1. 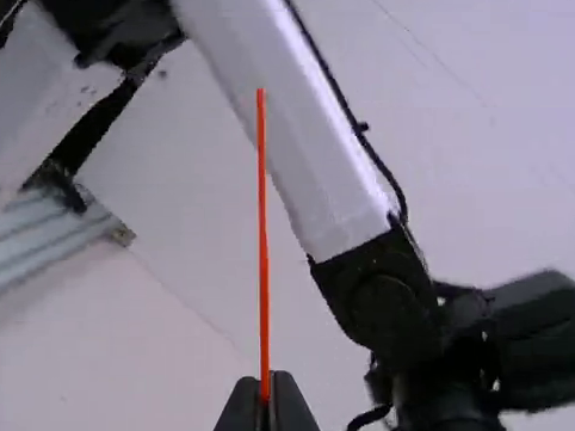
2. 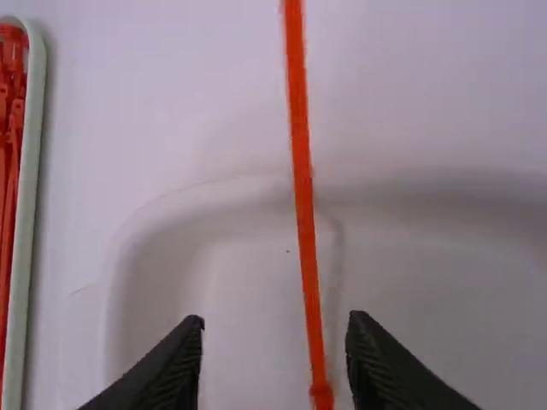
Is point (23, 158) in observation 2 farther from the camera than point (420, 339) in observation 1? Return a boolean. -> false
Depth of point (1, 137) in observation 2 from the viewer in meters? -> about 0.218 m
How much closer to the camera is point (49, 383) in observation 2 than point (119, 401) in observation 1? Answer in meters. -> 0.378 m
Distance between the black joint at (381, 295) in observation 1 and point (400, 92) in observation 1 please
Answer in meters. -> about 0.566 m
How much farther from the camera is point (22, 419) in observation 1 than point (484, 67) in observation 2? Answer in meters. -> 0.350 m
